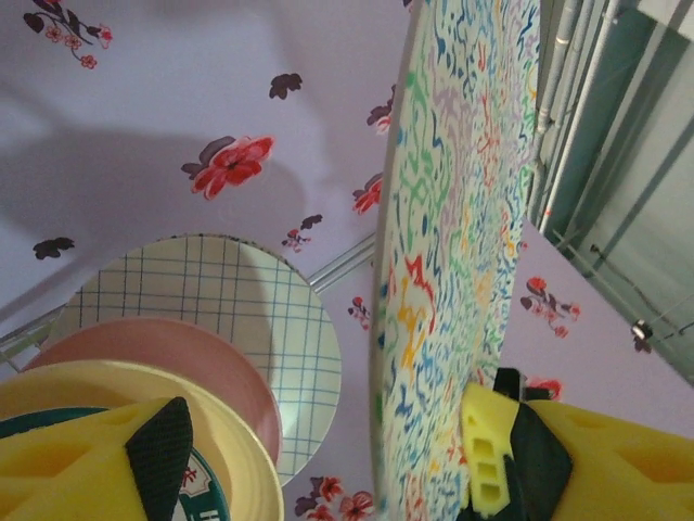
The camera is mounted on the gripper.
Input: To hold on to the pink plate near (x=175, y=346) with a single half-width crop, which side should I cut away, right or left?
[A] right [B] left
Output: [A]
Input: To keep the pink plate near (x=175, y=346) in view, which half of the photo should you cover, the left or right?
[A] right [B] left
Output: [A]
